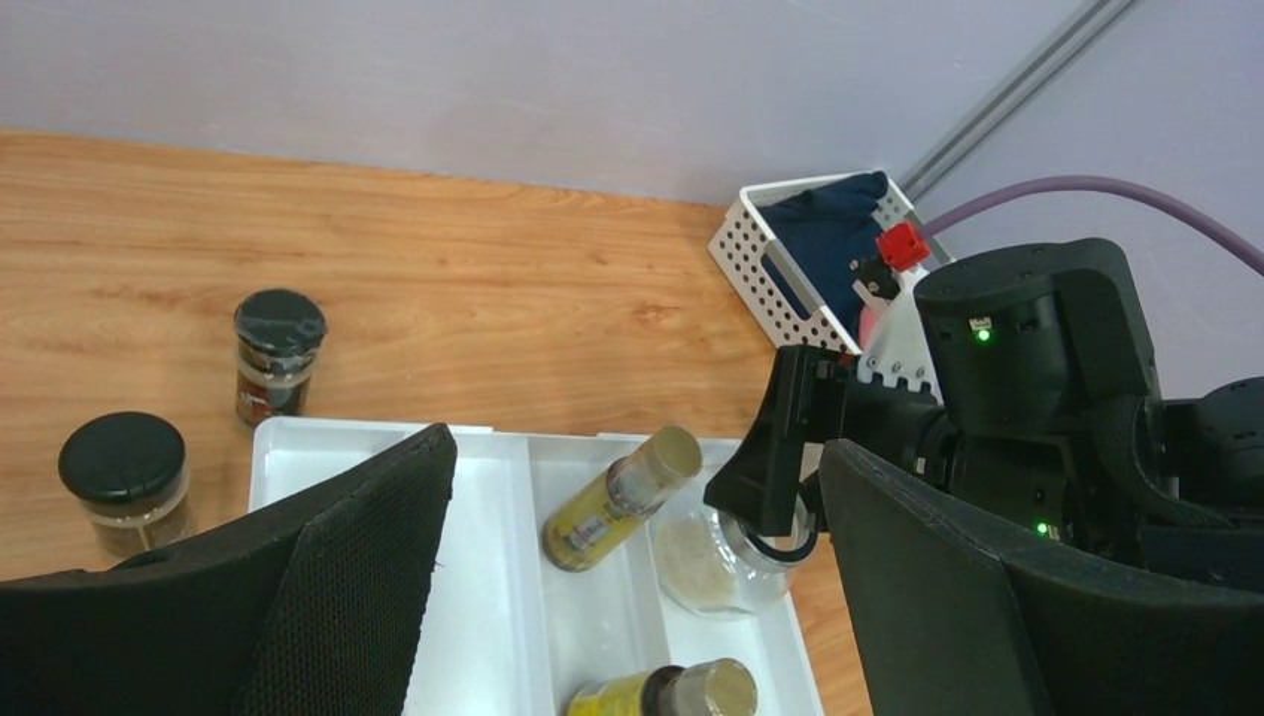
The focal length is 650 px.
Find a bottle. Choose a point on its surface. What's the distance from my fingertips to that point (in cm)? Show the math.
Where the fingertips would meet: pixel (640, 444), depth ≈ 14.9 cm
Bottle: pixel (591, 525), depth ≈ 38.0 cm
Forward = object depth - fingertip depth = 38.0 - 14.9 = 23.1 cm
Right of the fingertips ≈ -3.0 cm
Down from the fingertips ≈ 7.7 cm
Total distance = √(forward² + right² + down²) = √(23.1² + (-3.0)² + 7.7²) = 24.5 cm
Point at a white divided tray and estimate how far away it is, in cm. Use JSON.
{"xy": [537, 630], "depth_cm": 38.7}
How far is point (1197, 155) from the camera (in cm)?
60.7
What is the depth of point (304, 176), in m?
0.499
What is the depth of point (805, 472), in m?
0.349
